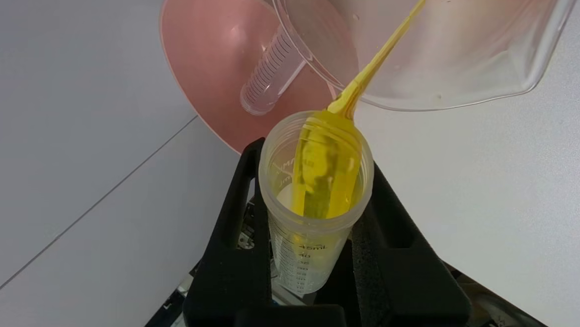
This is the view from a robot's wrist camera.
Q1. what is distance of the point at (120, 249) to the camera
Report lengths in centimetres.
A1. 42.3 centimetres

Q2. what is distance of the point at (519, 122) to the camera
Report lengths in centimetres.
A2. 20.5 centimetres

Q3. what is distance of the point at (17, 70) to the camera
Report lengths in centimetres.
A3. 21.3 centimetres

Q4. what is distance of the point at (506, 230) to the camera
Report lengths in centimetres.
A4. 27.5 centimetres

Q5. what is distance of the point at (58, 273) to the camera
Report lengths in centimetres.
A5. 34.6 centimetres

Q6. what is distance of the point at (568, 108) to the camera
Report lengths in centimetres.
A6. 18.4 centimetres

